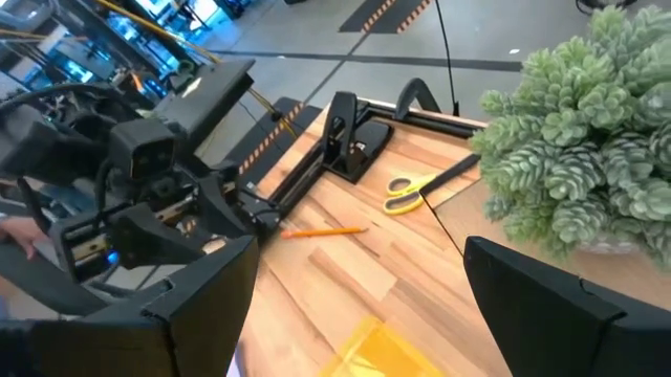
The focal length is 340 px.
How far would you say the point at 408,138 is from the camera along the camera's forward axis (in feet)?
2.160

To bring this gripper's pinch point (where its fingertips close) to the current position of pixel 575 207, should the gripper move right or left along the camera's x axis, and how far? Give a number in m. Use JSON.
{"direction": "right", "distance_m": 0.106}

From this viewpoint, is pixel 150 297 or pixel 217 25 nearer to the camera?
pixel 150 297

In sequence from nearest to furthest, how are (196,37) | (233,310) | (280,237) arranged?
(233,310) < (280,237) < (196,37)

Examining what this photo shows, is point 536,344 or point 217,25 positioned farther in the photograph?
point 217,25

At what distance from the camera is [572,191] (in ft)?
0.525

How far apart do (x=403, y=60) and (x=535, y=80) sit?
8.608 ft

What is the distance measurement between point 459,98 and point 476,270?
211.0cm

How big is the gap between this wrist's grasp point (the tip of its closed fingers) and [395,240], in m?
0.440

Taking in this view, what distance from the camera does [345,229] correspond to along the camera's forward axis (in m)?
0.606

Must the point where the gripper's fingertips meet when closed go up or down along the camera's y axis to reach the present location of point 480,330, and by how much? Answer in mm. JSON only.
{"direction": "down", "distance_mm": 144}

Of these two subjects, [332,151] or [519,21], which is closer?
[332,151]

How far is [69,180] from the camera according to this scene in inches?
12.26

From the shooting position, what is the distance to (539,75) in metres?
0.187

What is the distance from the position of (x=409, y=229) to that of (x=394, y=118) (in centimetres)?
26.6

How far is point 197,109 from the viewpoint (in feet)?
3.529

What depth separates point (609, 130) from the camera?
0.539 ft

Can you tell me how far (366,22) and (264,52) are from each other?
1834mm

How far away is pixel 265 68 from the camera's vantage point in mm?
4278

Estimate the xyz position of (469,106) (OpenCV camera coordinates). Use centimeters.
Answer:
(77.5, -48.2, 192.9)

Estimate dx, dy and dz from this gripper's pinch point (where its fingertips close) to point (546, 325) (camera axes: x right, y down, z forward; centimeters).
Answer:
(3.6, 1.0, -3.6)

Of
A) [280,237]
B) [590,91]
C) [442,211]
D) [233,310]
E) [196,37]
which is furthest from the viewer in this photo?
[196,37]

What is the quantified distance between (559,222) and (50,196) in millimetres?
401

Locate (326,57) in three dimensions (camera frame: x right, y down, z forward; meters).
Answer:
(-0.063, -1.345, 3.408)

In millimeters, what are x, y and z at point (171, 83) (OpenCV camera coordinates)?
(-655, -438, 1375)

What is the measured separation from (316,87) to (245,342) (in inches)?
111.20

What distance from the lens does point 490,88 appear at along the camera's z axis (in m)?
1.915
